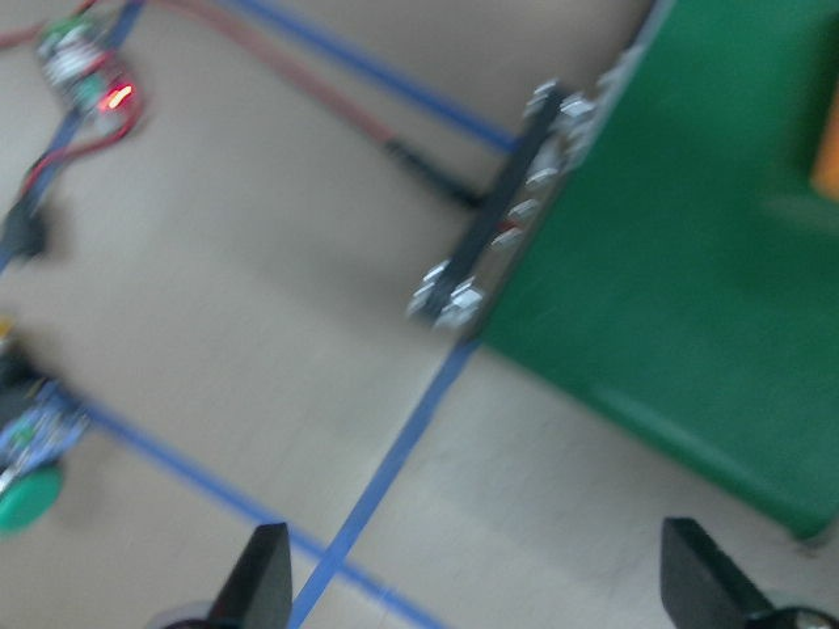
What forward distance along the gripper's pointing direction separates the fingertips from the green cap at (x=28, y=498)? Answer in a sentence. That'd be 0.158 metres.
With respect to the gripper, is the green cap at (x=28, y=498) located on the left or on the right? Answer in a sentence. That's left.
